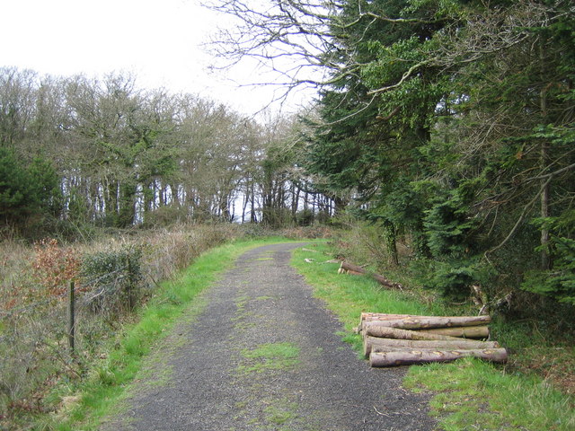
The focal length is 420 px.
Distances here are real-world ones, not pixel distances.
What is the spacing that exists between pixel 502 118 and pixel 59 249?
1120 centimetres

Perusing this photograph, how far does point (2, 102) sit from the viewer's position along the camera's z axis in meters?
26.8

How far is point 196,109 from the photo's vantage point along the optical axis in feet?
103

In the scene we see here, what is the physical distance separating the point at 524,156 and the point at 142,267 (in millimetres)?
8813

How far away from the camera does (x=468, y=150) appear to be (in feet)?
25.6

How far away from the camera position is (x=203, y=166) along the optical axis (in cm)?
2998

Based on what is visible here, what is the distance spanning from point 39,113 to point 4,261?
61.8ft

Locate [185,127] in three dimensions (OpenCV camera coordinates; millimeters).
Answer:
(-7228, -6209, 29922)

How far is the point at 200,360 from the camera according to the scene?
20.5 feet

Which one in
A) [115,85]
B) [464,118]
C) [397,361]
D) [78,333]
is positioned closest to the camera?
[397,361]

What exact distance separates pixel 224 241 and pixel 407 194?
15.7 m

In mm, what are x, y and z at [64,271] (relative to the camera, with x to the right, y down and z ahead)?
(-5359, 1348, 10133)

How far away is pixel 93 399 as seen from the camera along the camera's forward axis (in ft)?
17.0

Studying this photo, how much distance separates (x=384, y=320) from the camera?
21.7ft

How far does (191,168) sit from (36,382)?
2588 cm

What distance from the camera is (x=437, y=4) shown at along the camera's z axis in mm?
10719

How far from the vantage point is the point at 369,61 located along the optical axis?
12.1 meters

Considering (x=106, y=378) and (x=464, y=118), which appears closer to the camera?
(x=106, y=378)

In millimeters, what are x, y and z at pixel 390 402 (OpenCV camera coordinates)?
(1122, 2044, 4605)

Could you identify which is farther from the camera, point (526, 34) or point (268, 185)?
point (268, 185)

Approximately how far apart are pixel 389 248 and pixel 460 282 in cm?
682

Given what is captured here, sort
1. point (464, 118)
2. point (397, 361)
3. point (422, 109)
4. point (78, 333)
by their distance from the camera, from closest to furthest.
point (397, 361)
point (78, 333)
point (464, 118)
point (422, 109)

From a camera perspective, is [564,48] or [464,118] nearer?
[564,48]
